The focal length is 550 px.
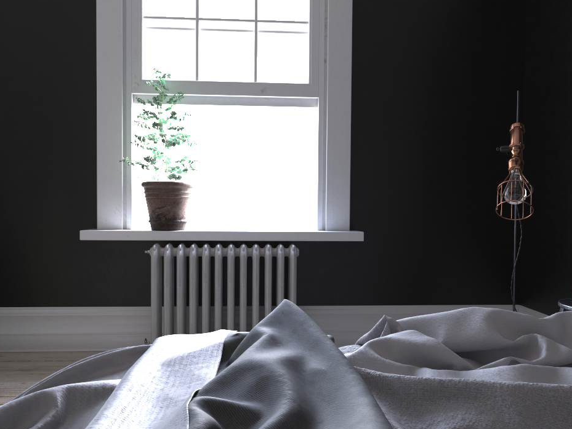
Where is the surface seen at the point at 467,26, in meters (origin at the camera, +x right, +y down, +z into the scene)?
(1.40, -1.45, 4.24)

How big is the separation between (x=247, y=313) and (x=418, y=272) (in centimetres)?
137

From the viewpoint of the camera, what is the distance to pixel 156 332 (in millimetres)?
3750

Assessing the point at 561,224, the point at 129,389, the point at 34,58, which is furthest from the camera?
the point at 34,58

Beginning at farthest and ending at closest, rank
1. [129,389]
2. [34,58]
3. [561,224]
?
[34,58]
[561,224]
[129,389]

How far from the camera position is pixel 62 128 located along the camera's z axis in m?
4.05

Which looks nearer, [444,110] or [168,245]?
[168,245]

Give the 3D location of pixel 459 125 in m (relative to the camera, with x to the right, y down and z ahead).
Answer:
(1.35, -0.69, 4.25)

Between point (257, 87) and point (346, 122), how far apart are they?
70 centimetres

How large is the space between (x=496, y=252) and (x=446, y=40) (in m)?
1.69

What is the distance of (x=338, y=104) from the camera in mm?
4046

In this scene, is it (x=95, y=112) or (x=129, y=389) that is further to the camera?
(x=95, y=112)

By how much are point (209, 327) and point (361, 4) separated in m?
2.68

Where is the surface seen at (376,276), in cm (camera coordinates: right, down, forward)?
(70, 48, 422)

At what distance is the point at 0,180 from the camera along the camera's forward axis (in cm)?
403

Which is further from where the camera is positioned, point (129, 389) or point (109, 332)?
point (109, 332)

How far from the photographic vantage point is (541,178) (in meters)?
4.01

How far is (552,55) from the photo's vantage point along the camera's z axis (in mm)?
3884

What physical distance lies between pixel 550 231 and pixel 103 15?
11.6 ft

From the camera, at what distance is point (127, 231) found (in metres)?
3.80

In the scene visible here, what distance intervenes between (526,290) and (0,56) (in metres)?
4.31

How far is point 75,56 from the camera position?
13.3 ft

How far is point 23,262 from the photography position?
4.05m
